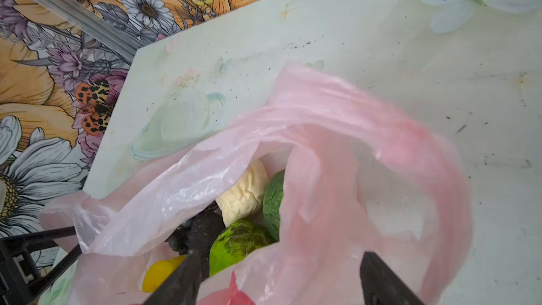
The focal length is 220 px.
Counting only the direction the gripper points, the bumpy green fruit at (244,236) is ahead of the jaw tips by 0.095m.
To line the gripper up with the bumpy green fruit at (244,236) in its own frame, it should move 0.034m to the left and 0.092m down.
